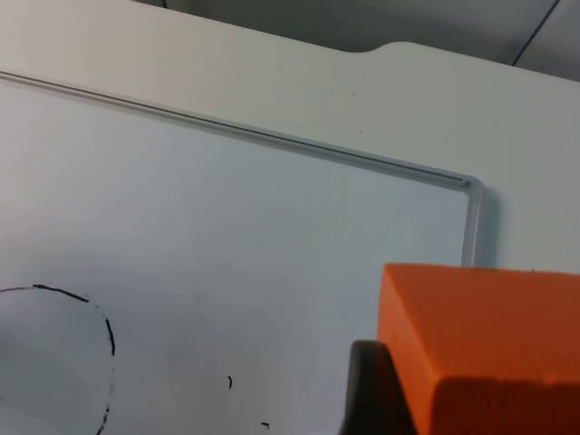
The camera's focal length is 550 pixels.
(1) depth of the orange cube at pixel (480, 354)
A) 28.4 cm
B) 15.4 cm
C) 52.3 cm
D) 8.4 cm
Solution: D)
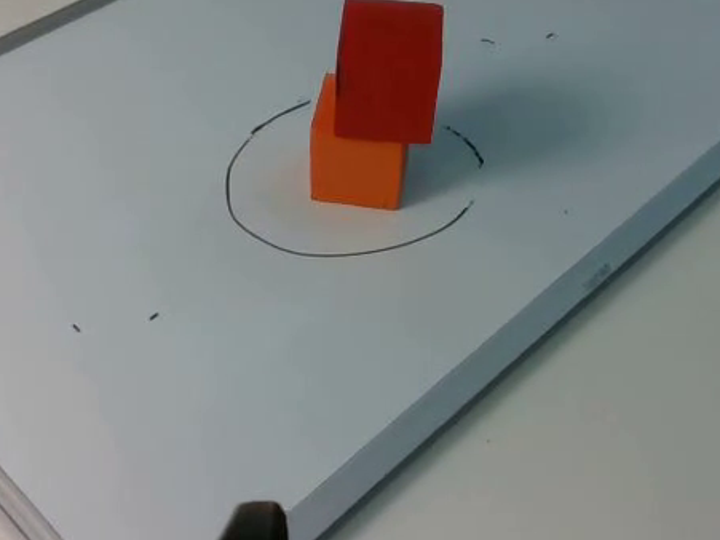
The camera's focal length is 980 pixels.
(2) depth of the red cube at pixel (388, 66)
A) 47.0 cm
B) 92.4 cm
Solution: A)
